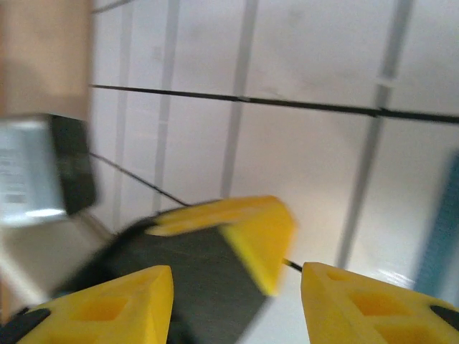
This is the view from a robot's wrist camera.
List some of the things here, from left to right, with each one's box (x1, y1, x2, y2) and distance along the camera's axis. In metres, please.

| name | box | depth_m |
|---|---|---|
| black and yellow object | [147, 196, 295, 296] | 0.116 |
| blue strip | [414, 155, 459, 297] | 0.121 |

